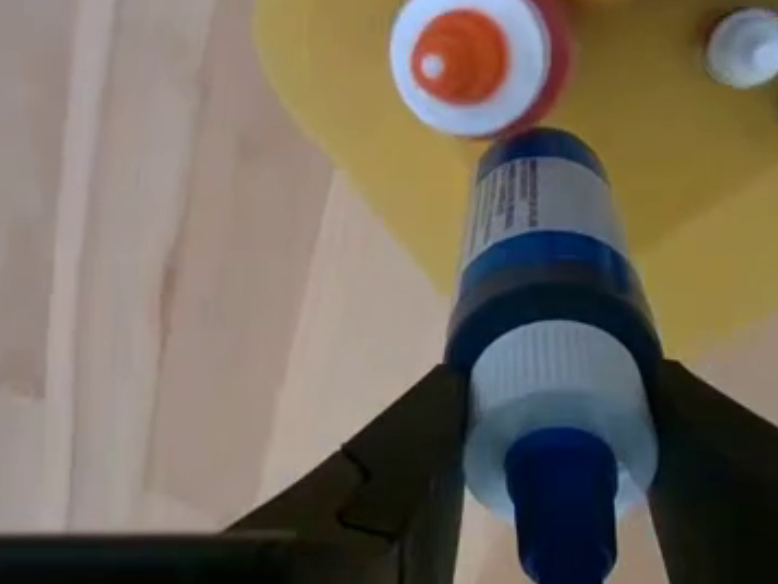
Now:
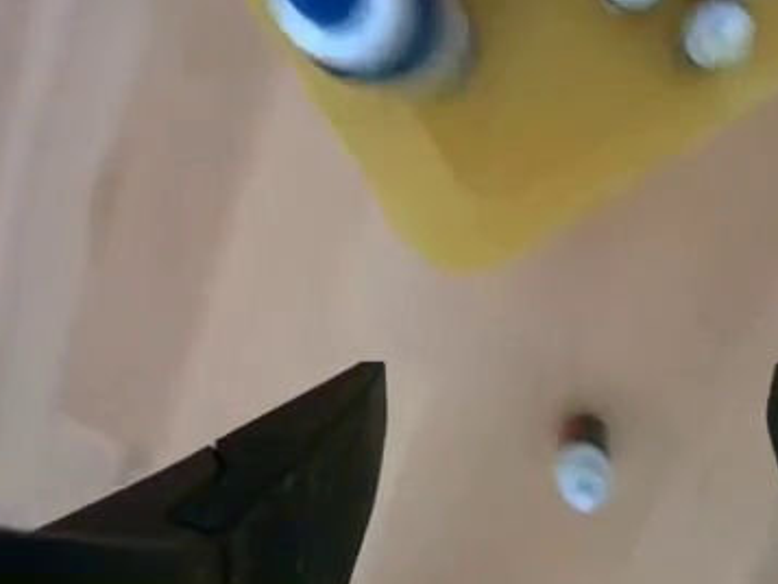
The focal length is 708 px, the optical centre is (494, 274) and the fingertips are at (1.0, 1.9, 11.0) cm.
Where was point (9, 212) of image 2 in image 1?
[71, 308]
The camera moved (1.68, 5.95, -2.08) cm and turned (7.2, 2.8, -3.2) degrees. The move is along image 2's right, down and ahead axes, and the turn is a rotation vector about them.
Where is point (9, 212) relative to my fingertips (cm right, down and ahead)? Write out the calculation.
Match in image 1: (71, 308)
Lens distortion: small
With the camera's turn undone = (71, 308) rotated by (-7.2, -2.8, 3.2) degrees = (13, 375)
Parallax in y = 375 - 212 = 163 px
Pixels from centre = 375 - 274 = 101 px
Depth = (focal length * move down - pixels from centre * move ahead) / parallax = (708 * 5.95 - 101 * (-2.08)) / 163 = (4212.6 - (-210.08)) / 163 = 4422.68 / 163 = 27.1 cm
Right of the camera ≈ -18.8 cm
Down from the camera ≈ -2.4 cm
Offset = (right, down, depth) - fingertips = (-18.8, -2.4, 27.1) - (1.0, 1.9, 11.0) = (-19.8, -4.3, 16.1) cm
Would closing now pinch that exact spot? no
